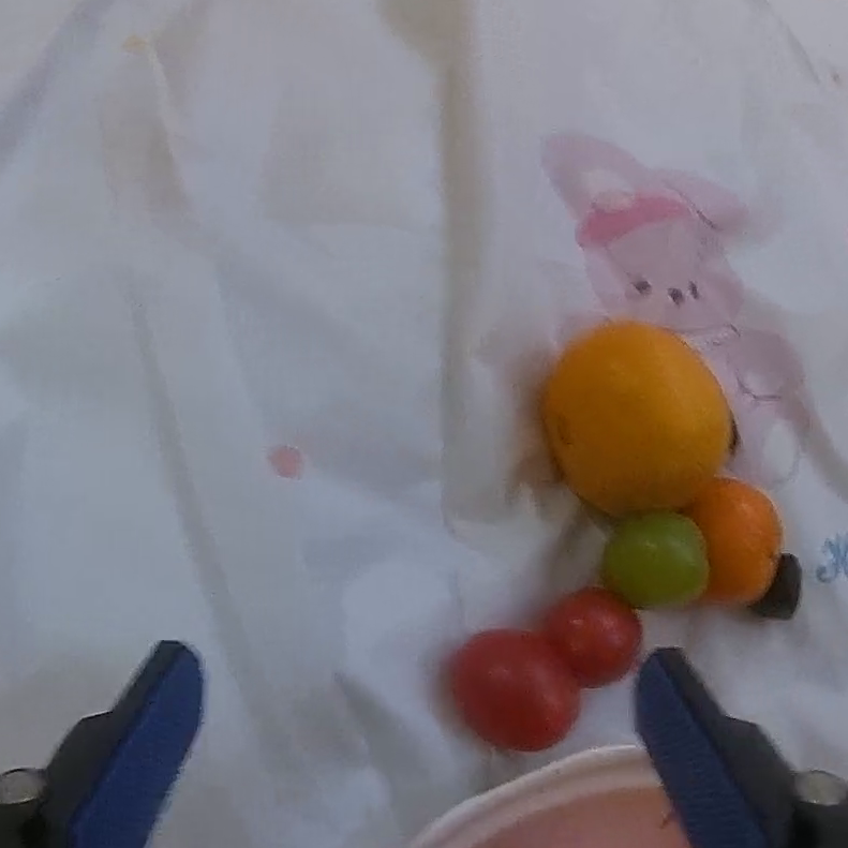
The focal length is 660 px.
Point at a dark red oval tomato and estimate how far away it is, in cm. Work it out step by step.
Pixel: (517, 693)
Opposite edges: (466, 722), (562, 658)
Apparent size = sqrt((562 - 466)^2 + (722 - 658)^2) = 115 px
True size ≈ 3.0 cm
Depth = focal length * true size / apparent size = 660 * 3.0 / 115 = 17.2 cm
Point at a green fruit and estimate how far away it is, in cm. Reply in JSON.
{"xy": [654, 558], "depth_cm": 17.7}
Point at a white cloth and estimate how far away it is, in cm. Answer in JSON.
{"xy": [231, 146], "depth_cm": 20.0}
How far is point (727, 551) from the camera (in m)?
0.19
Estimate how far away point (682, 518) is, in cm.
18.3
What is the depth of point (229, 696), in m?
0.16
